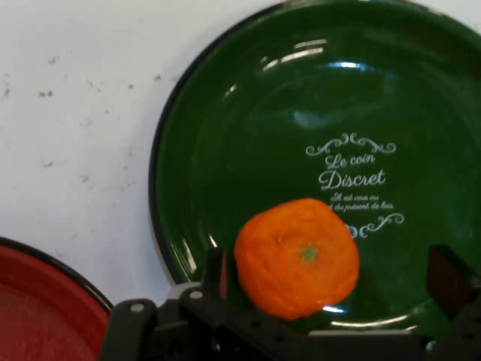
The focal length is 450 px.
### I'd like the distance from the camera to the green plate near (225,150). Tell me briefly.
Looks like 27.7 cm.

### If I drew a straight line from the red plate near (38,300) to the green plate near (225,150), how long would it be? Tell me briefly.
It comes to 13.2 cm.

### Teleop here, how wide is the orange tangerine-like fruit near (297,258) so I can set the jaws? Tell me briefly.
6.0 cm or so.

